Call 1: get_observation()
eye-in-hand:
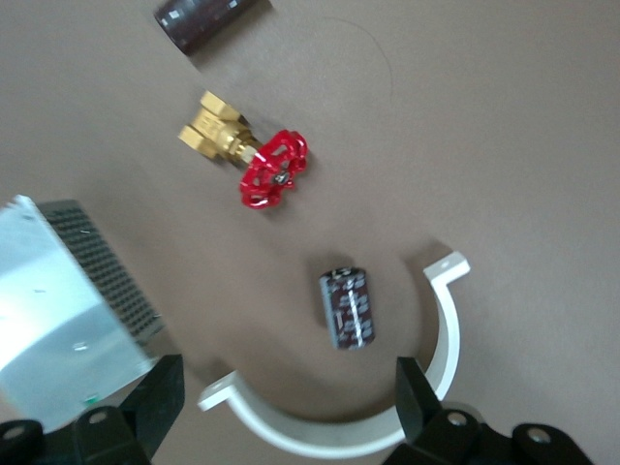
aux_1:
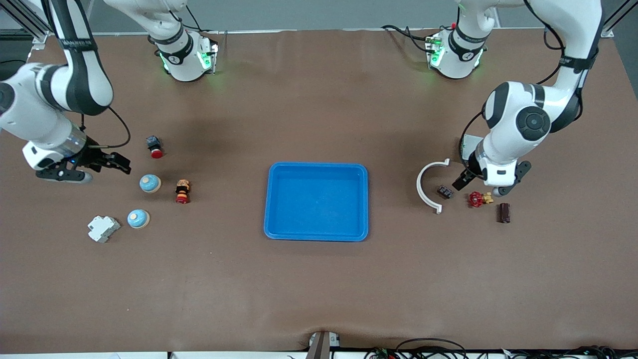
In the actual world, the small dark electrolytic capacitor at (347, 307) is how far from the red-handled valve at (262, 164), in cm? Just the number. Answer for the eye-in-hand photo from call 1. 10.3
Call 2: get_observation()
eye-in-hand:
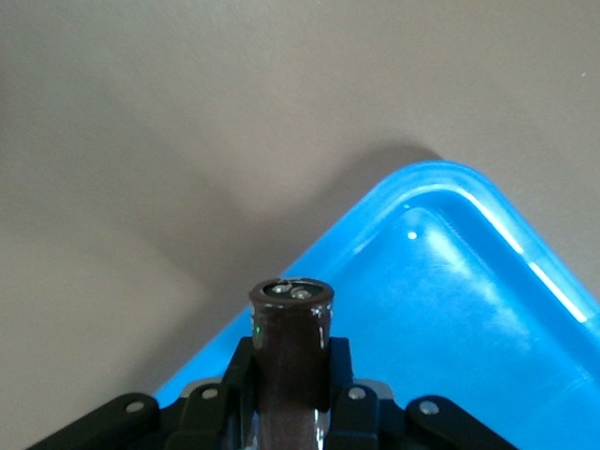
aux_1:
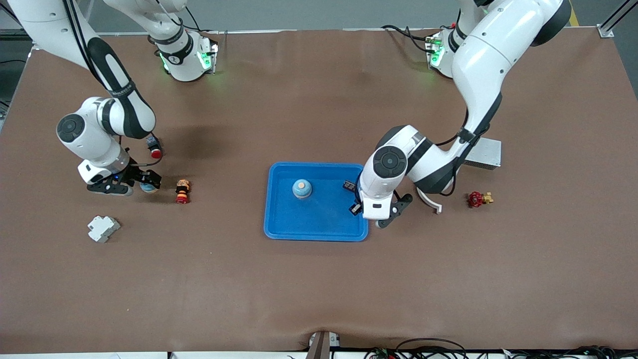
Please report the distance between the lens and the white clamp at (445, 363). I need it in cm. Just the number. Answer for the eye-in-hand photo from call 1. 24.0
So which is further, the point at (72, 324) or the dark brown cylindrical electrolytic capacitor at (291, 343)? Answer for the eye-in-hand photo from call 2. point at (72, 324)
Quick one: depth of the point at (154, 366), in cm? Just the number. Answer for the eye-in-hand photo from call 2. 23.4
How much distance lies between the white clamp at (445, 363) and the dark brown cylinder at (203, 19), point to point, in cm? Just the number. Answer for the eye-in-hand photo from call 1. 25.6
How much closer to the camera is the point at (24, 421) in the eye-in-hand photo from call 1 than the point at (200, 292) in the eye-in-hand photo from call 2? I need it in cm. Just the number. 12.0
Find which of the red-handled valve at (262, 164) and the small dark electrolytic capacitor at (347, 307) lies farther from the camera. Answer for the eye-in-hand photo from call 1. small dark electrolytic capacitor
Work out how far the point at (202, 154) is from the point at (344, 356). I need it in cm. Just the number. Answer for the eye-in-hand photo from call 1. 16.6
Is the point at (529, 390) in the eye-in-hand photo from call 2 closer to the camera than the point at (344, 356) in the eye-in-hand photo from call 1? yes
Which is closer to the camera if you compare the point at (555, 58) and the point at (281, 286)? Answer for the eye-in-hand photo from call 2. point at (281, 286)
